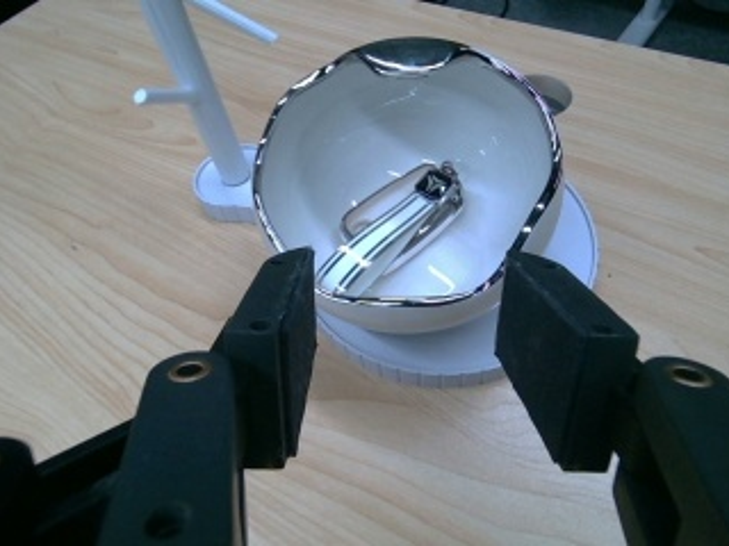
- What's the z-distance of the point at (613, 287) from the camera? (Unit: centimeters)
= 26.4
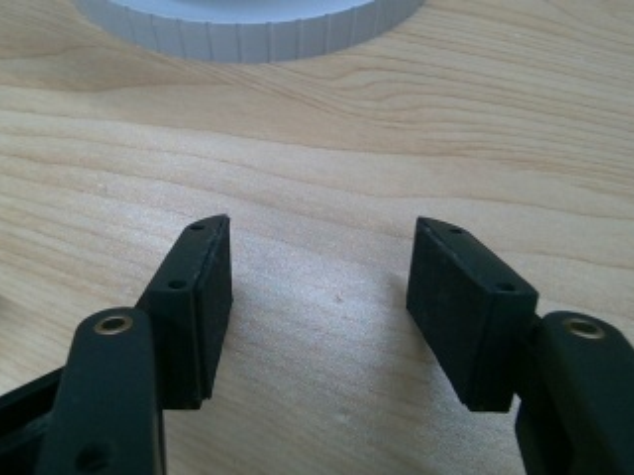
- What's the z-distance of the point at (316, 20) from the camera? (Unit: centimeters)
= 14.5
